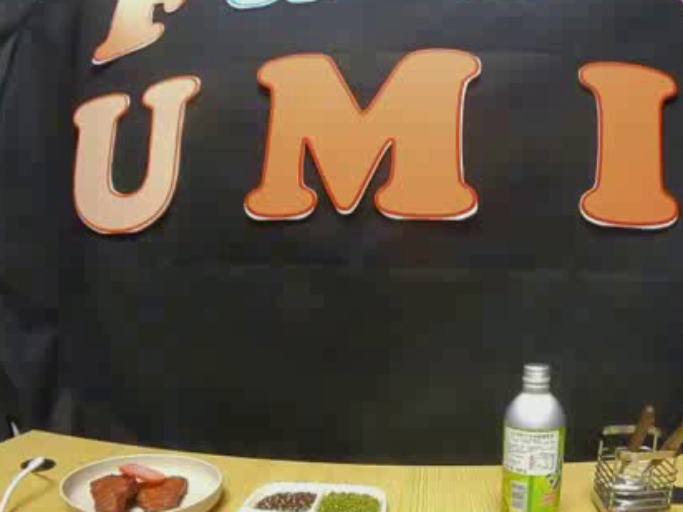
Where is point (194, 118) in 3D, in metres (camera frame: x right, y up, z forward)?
(-0.280, 0.293, 0.957)

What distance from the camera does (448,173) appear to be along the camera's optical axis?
2.687 feet

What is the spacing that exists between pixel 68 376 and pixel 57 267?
0.264 meters

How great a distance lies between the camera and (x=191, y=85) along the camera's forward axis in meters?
0.963

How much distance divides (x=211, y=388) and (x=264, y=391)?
0.108 metres

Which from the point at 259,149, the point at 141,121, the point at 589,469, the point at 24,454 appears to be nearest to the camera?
the point at 589,469

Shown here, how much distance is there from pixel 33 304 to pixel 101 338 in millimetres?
230

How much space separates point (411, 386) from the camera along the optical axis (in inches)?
32.78

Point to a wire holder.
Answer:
(635, 483)

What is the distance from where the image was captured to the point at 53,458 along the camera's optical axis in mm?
709

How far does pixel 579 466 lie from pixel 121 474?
0.636m

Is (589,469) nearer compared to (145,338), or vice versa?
(589,469)

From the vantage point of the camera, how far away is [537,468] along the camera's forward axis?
1.549 feet

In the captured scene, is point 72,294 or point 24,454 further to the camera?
point 72,294

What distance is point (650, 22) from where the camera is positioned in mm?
739

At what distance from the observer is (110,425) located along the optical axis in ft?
3.350

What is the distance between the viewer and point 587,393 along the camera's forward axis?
0.757 metres

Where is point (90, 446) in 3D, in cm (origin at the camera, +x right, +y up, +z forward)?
(-43.1, -32.8, 77.4)
